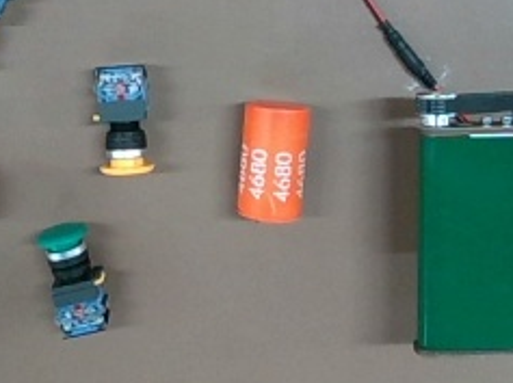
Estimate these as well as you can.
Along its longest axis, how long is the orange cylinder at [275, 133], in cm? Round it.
8 cm
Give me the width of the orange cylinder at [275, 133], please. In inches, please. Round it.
2 in
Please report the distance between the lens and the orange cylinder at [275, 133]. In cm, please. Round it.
58 cm
